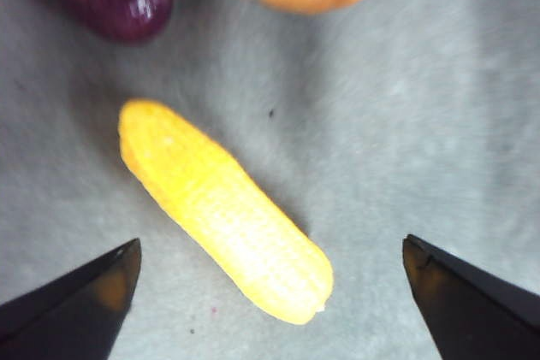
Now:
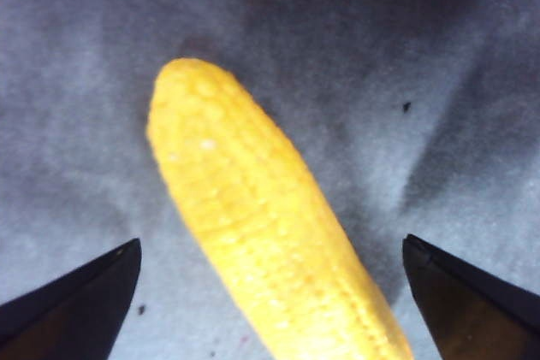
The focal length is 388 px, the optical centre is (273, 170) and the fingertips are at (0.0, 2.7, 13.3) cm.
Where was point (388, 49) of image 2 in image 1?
[251, 82]
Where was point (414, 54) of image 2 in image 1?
[265, 83]
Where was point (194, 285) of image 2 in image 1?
[166, 273]
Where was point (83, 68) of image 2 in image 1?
[58, 126]
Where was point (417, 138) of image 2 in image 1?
[283, 131]
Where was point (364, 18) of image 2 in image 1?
[232, 67]
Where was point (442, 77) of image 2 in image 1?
[284, 93]
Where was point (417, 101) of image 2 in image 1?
[276, 109]
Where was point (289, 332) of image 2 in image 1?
[248, 251]
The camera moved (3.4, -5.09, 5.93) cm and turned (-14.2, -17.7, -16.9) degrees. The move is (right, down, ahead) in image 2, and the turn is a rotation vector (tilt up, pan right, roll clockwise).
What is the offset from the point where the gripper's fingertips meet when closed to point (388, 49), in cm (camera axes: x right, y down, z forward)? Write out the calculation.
In image 1: (251, 82)
Lens distortion: small
Without the rotation = (251, 82) rotated by (14.2, 17.7, 16.9) degrees = (422, -17)
Parallax in y = -17 - 49 = -66 px
Pixels from centre = -17 - 170 = -187 px
Depth = (focal length * move down - pixels from centre * move ahead) / parallax = (388 * (-5.09) - (-187) * 5.93) / (-66) = (-1974.92 - (-1108.91)) / (-66) = -866.01 / (-66) = 13.1 cm
Right of the camera = (x - centre x) * depth / focal length = (388 - 273) * 13.1 / 388 = 3.9 cm
Down from the camera = (y - centre y) * depth / focal length = (49 - 170) * 13.1 / 388 = -4.1 cm
Offset = (right, down, depth) - fingertips = (3.9, -4.1, 13.1) - (0.0, 2.7, 13.3) = (3.9, -6.8, -0.2) cm
If I closed now, would that point be between the fingertips? no
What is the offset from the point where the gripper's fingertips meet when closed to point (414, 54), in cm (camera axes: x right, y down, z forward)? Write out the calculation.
In image 1: (265, 83)
Lens distortion: small
Without the rotation = (265, 83) rotated by (14.2, 17.7, 16.9) degrees = (438, -13)
Parallax in y = -13 - 54 = -67 px
Pixels from centre = -13 - 170 = -183 px
Depth = (focal length * move down - pixels from centre * move ahead) / parallax = (388 * (-5.09) - (-183) * 5.93) / (-67) = (-1974.92 - (-1085.19)) / (-67) = -889.73 / (-67) = 13.3 cm
Right of the camera = (x - centre x) * depth / focal length = (414 - 273) * 13.3 / 388 = 4.8 cm
Down from the camera = (y - centre y) * depth / focal length = (54 - 170) * 13.3 / 388 = -4.0 cm
Offset = (right, down, depth) - fingertips = (4.8, -4.0, 13.3) - (0.0, 2.7, 13.3) = (4.8, -6.7, 0.0) cm
If I closed now, would that point be between the fingertips? no
